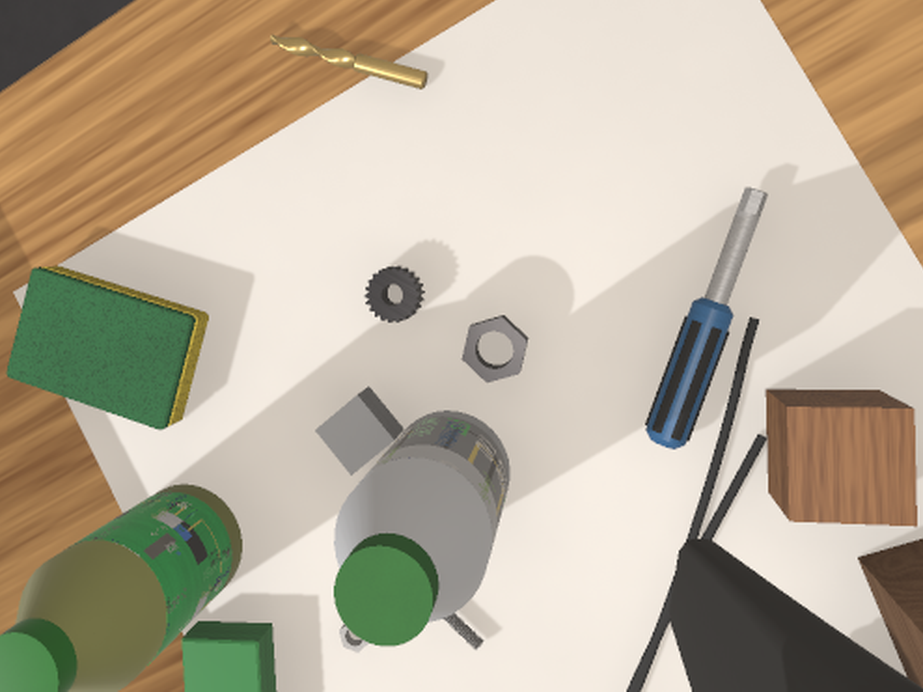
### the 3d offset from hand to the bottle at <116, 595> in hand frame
7.4cm left, 15.8cm down, 19.0cm forward

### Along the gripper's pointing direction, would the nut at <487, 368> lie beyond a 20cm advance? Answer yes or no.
yes

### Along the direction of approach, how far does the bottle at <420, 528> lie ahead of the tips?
about 15.2cm

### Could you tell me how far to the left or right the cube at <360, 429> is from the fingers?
2.0cm right

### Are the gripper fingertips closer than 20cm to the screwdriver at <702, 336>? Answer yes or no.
no

